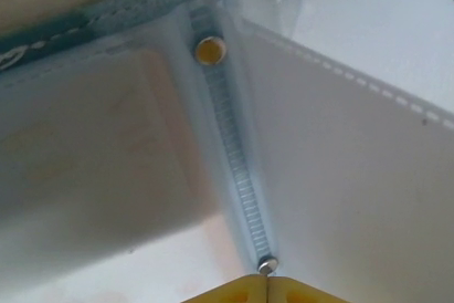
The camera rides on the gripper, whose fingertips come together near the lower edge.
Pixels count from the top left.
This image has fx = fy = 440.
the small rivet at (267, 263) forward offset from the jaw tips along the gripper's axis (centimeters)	2.9
